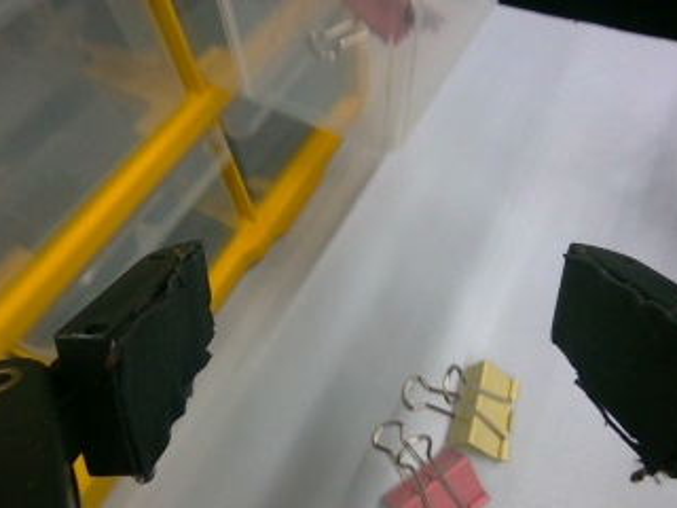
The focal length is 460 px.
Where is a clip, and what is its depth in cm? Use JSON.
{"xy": [481, 398], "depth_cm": 22.0}
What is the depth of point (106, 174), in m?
0.17
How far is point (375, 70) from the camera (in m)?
0.15
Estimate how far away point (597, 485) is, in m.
0.22
